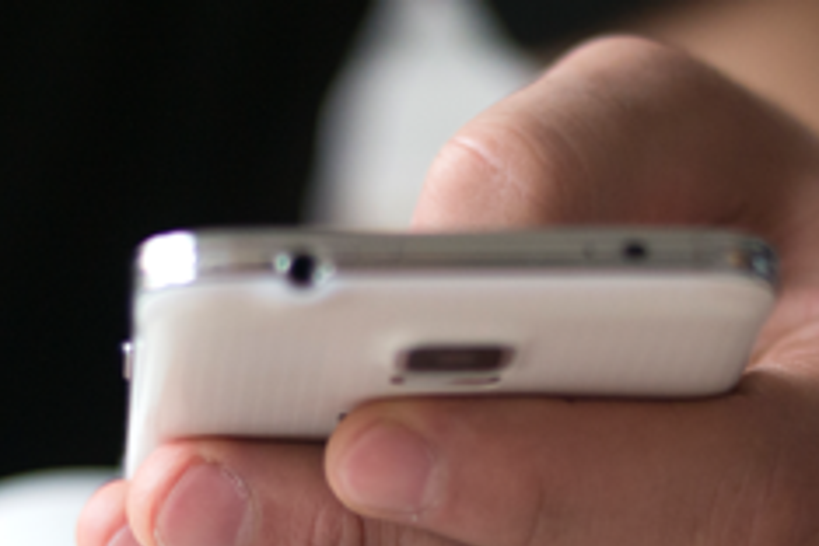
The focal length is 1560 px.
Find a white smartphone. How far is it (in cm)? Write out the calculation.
Position in the image: (432, 320)
Opposite edges: (124, 348), (775, 292)
Size in pixels = sqrt((775 - 124)**2 + (348 - 292)**2) = 653 px
Physical size ~ 7.3 cm
Depth = focal length * physical size / size in pixels = 1560 * 7.3 / 653 = 17.4 cm
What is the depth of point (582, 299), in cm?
17.2
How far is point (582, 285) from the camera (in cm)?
16.9
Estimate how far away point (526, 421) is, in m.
0.194
